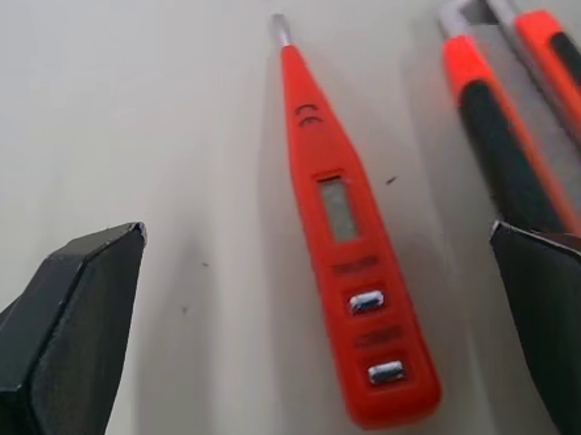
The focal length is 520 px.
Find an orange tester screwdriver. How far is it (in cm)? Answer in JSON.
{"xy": [385, 367], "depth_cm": 9.3}
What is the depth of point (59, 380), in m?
0.07
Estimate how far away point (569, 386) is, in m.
0.07
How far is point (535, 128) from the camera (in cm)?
12.3
